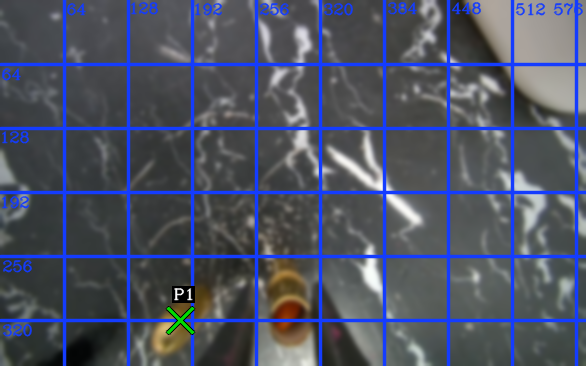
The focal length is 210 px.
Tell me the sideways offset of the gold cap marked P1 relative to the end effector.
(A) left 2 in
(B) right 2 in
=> A
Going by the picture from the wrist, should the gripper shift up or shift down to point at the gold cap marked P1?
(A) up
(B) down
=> B
